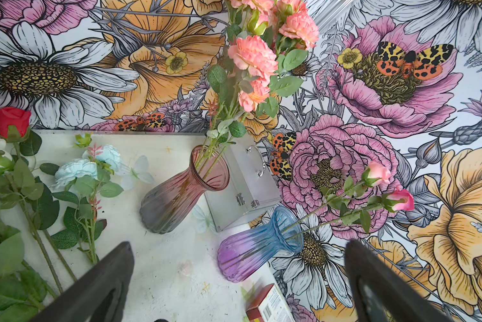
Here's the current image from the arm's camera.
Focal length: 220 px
Question: fingertips to the pink-grey vase at 168,203 under 27 inches?
(A) No
(B) Yes
Answer: B

Question: Can you confirm the pale blue bloom at 72,171 lies to the right of the end effector?
(A) Yes
(B) No
Answer: B

Question: Would the hand remain short of the pale blue bloom at 72,171 following a 4 inches forward move along its axis?
(A) No
(B) Yes
Answer: B

